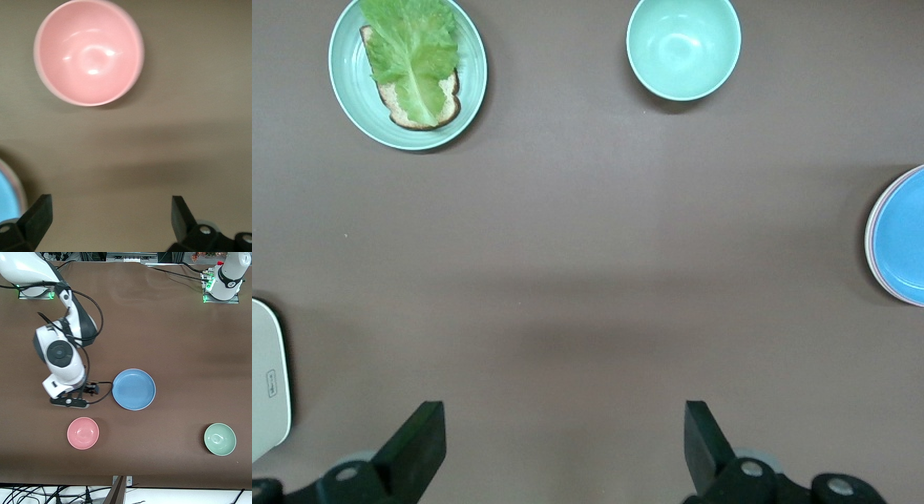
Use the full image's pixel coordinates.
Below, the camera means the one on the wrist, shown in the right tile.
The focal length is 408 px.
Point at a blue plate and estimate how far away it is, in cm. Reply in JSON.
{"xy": [898, 236], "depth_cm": 55.1}
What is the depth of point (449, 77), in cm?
52.2
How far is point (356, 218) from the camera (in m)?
0.565
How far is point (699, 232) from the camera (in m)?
0.564
